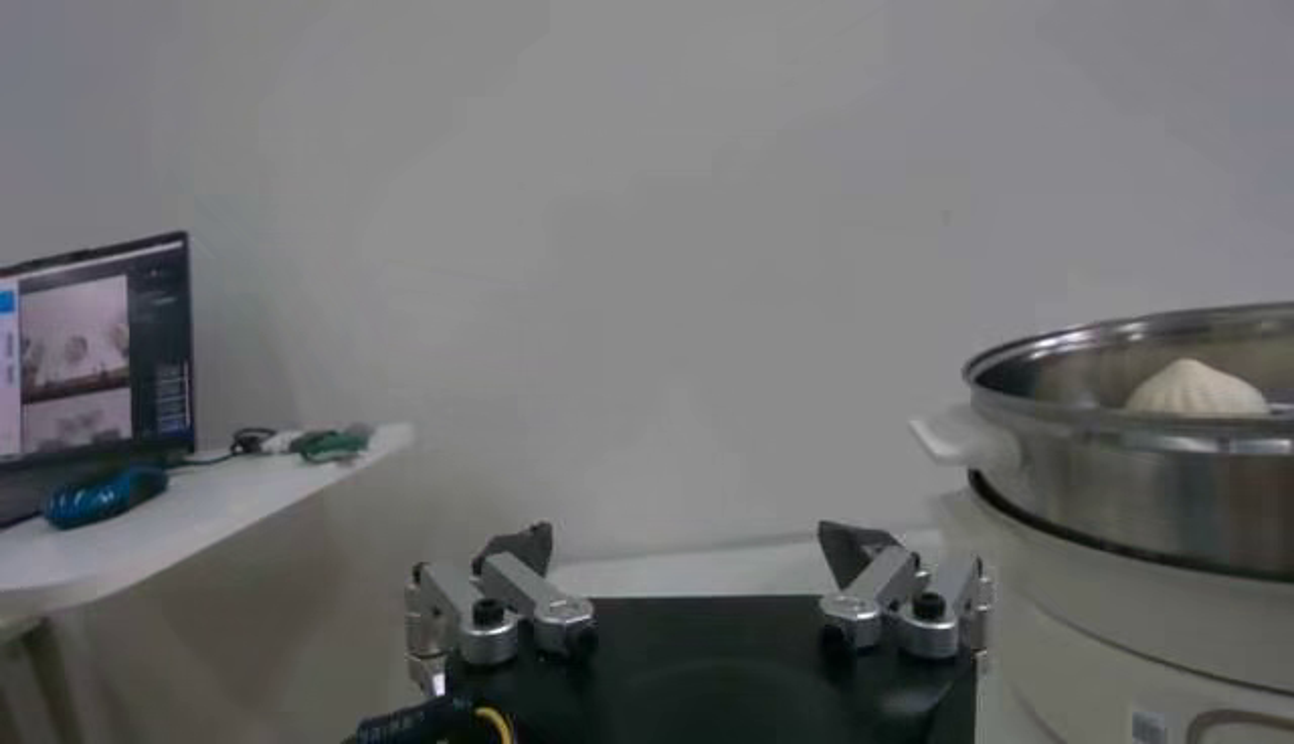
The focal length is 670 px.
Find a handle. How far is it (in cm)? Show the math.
Location: (967, 443)
Edges: (916, 437), (1015, 437)
Apparent size = 1015 - 916 = 99 px
Physical size ≈ 5.5 cm
Depth = focal length · physical size / apparent size = 670 · 5.5 / 99 = 37.2 cm
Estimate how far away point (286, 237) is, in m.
0.775
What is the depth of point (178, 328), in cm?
72.6
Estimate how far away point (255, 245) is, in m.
0.784
